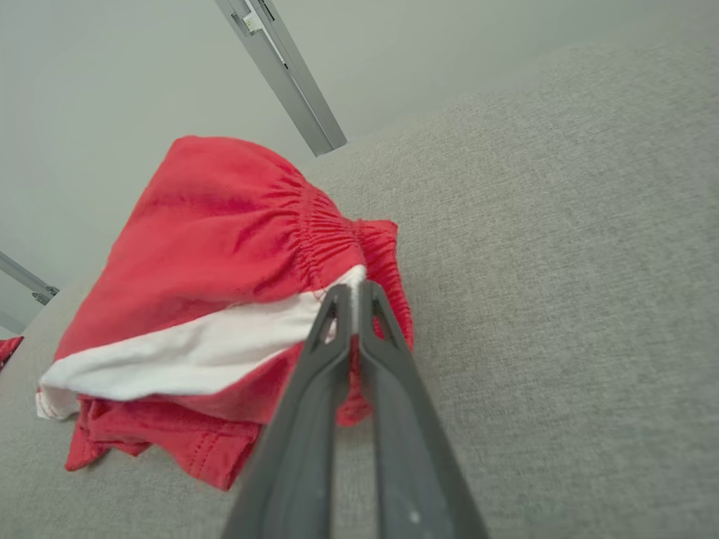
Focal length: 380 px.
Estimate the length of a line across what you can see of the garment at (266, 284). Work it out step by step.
Real span ≈ 12.7 cm
Endpoints: (172, 455), (319, 191)
Apparent span = sqrt((319 - 172)^2 + (455 - 191)^2) = 302 px
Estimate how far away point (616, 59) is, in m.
0.247
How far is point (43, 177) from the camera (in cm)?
82.6
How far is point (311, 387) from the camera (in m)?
0.071
